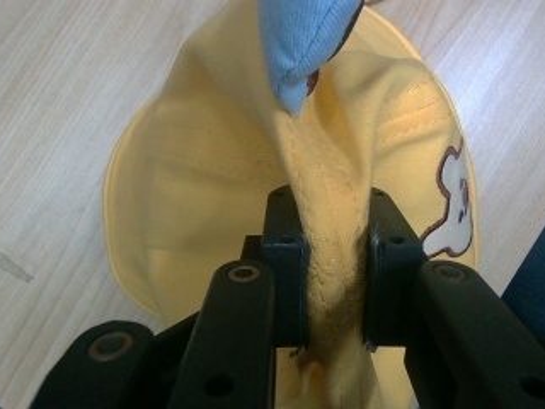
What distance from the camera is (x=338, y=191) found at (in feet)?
0.283

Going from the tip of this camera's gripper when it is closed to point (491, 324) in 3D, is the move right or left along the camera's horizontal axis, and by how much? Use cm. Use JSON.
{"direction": "right", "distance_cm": 2.0}

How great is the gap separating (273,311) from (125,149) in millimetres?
193

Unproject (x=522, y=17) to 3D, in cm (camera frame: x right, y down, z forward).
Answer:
(15.9, -11.9, 22.6)

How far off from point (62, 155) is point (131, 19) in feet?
0.306

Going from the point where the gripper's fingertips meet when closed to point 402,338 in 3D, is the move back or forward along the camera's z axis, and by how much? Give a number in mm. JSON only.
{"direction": "back", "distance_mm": 30}

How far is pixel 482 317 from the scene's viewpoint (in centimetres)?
6.0

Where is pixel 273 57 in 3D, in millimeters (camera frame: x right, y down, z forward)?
(0, -34, 84)

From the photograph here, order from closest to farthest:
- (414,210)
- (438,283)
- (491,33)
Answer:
1. (438,283)
2. (414,210)
3. (491,33)

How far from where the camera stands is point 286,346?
0.274 ft

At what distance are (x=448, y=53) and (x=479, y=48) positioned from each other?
0.020 metres

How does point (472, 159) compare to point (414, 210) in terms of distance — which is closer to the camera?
point (414, 210)

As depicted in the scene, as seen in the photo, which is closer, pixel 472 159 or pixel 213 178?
pixel 213 178

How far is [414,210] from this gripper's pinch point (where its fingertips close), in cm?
3.9

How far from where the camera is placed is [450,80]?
0.752 feet

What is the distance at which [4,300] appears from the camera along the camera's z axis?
237 millimetres

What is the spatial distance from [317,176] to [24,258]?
0.225 meters

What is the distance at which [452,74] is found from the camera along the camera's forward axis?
22.9 cm

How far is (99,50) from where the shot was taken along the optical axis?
22.9 centimetres

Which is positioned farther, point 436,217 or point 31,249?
point 31,249

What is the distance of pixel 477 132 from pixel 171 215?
0.641 feet

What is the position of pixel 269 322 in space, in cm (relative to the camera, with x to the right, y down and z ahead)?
(0.0, 2.0, 6.2)

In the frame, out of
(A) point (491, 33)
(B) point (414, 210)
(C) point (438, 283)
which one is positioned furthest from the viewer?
(A) point (491, 33)

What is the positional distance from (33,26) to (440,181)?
0.248 metres

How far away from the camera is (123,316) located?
0.236 m

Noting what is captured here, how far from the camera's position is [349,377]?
0.085 m

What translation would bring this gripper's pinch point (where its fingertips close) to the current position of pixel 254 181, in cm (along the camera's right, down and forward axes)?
(-2.2, -1.6, 2.4)
